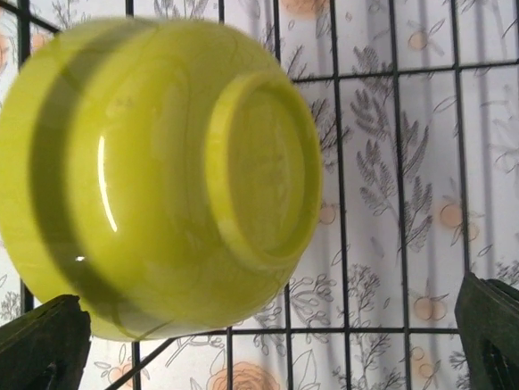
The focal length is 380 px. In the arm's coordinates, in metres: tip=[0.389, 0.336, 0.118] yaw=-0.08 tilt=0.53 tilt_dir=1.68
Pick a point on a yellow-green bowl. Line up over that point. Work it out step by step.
Yellow-green bowl: at (157, 162)
Where the gripper would land: (280, 293)
Gap right in the picture ≈ -0.028 m
Gap up in the picture ≈ 0.038 m
Picture right, in the arm's axes = (cos(yaw), sin(yaw)) = (cos(-0.08), sin(-0.08)) = (0.997, -0.080)
Picture up, in the arm's axes = (-sin(yaw), cos(yaw)) = (0.080, 0.997)
Move = gap right * picture right + gap up * picture up = -0.028 * (0.997, -0.080) + 0.038 * (0.080, 0.997) = (-0.025, 0.040) m
New position = tip + move = (0.389, 0.336) + (-0.025, 0.040) = (0.364, 0.376) m
Length of the move = sqrt((-0.025)^2 + 0.040^2) = 0.047 m
Lined up to begin with (within 0.02 m)? 0.047 >= 0.02, so no
